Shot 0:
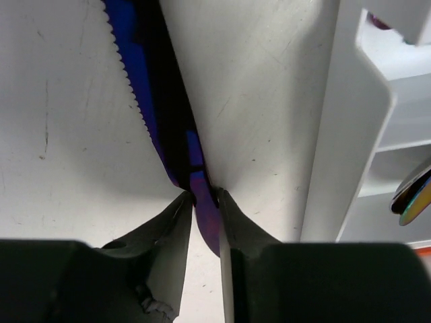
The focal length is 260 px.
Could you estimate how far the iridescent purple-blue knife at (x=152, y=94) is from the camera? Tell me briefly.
9.5 centimetres, roughly.
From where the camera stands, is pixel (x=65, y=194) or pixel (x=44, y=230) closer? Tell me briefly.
It looks like pixel (x=65, y=194) is nearer.
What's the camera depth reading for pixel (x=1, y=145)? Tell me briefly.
Maybe 11.0 centimetres.
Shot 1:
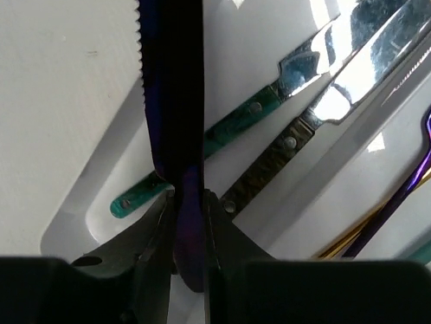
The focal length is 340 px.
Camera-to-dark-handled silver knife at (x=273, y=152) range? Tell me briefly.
17.4 centimetres, roughly.
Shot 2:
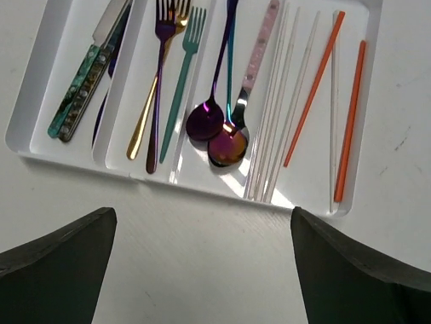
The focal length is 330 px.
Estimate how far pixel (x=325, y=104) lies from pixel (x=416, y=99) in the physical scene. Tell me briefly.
10.5 centimetres or so.
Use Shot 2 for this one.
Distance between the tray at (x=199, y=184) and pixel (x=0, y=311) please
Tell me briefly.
Somewhere around 29.4 centimetres.
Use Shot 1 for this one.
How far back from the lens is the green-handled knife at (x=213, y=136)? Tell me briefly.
Its depth is about 17.8 centimetres.
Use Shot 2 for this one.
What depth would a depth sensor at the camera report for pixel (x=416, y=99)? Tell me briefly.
I'd say 37.8 centimetres.
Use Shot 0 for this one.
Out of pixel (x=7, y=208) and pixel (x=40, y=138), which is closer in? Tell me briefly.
That would be pixel (x=40, y=138).
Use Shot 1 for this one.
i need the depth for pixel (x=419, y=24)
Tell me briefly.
Approximately 15.0 centimetres.
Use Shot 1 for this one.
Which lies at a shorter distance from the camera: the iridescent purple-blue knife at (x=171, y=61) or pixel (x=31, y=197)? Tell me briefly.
I'd say the iridescent purple-blue knife at (x=171, y=61).
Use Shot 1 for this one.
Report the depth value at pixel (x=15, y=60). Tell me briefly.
Depth: 20.3 centimetres.
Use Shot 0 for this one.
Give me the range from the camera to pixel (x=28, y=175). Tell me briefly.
Close to 12.5 centimetres.
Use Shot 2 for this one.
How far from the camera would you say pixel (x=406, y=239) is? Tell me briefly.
About 34.8 centimetres.
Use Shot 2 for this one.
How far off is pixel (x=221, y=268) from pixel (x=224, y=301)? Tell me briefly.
Close to 3.4 centimetres.
